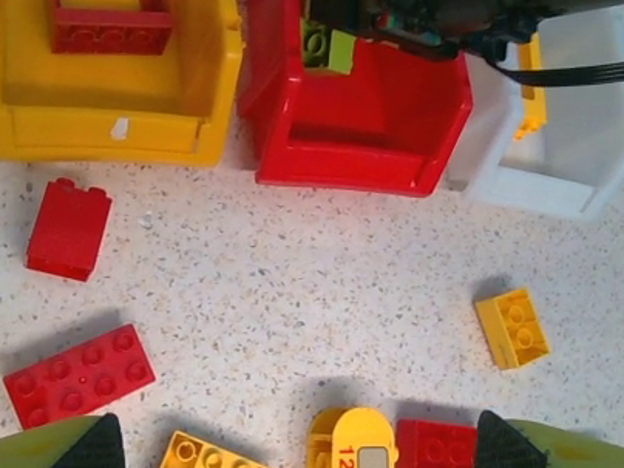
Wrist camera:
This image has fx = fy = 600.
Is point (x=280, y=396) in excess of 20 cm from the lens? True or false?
True.
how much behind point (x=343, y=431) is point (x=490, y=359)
9.4 cm.
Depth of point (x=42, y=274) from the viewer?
30.3 cm.
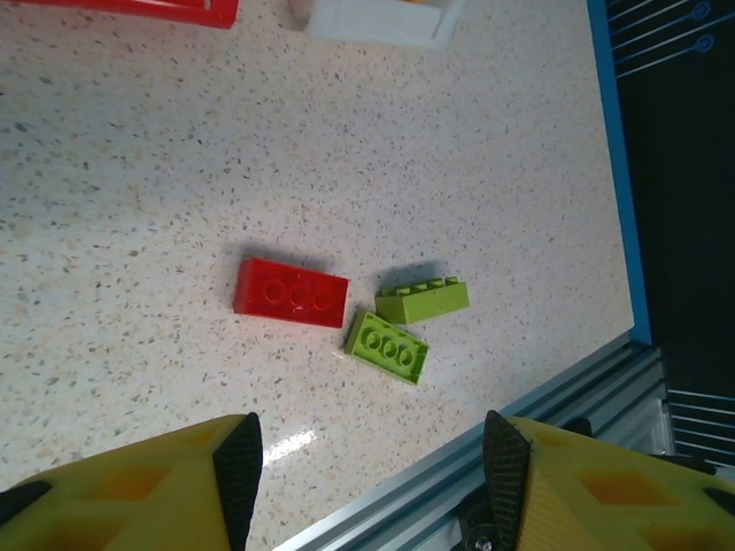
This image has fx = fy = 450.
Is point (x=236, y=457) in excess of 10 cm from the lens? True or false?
False.
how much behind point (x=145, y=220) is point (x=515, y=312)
18.2 cm.
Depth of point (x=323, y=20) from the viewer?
26.5 cm.
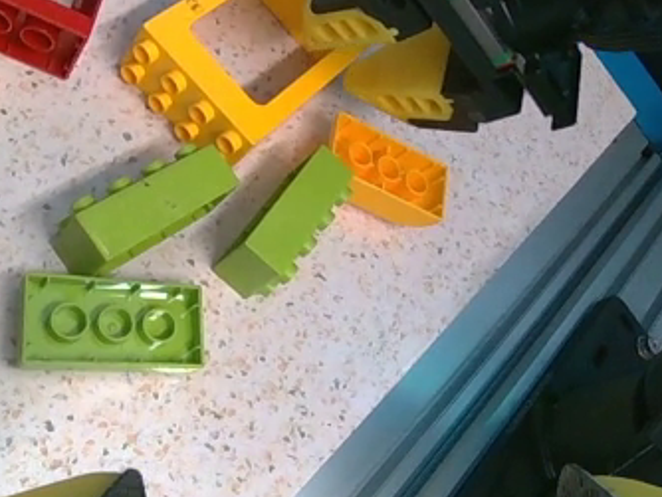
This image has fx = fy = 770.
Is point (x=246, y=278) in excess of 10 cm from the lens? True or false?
True.
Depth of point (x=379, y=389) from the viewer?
33.7 cm.
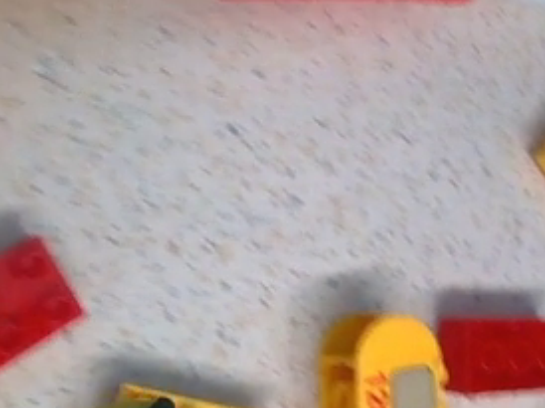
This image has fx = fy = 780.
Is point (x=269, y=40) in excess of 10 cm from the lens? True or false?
True.
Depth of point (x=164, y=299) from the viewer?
29.3 cm.
